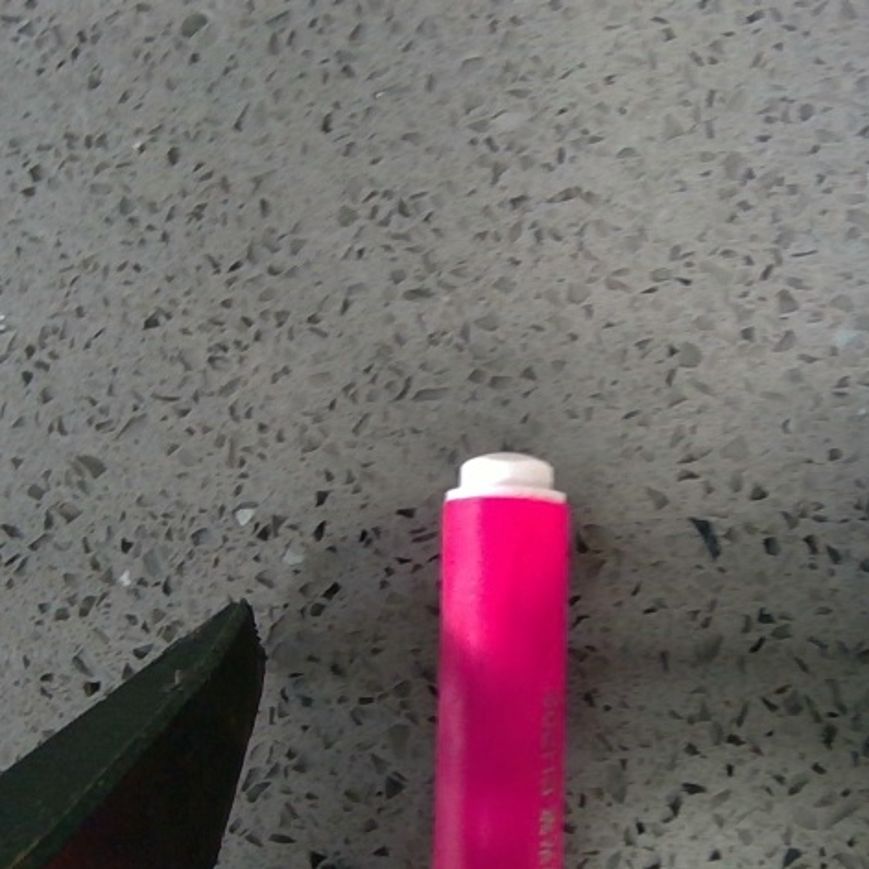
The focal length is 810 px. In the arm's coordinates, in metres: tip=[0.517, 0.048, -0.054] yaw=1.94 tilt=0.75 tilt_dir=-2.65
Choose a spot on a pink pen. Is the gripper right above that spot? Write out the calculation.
Pink pen: pixel (502, 535)
Spot straight below the gripper: (578, 628)
Error right in the picture ≈ -0.010 m
Error up in the picture ≈ 0.011 m
Picture right, in the arm's axes = (cos(yaw), sin(yaw)) = (cos(1.94), sin(1.94)) = (-0.361, 0.933)
Picture up, in the arm's axes = (-sin(yaw), cos(yaw)) = (-0.933, -0.361)
Move = error right · picture right + error up · picture up = -0.010 · (-0.361, 0.933) + 0.011 · (-0.933, -0.361) = (-0.007, -0.013) m
New position = tip + move = (0.517, 0.048) + (-0.007, -0.013) = (0.510, 0.035) m
Distance to move = √((-0.007)² + (-0.013)²) = 0.015 m
Lined up (within 0.02 m)? 0.015 < 0.02, so yes
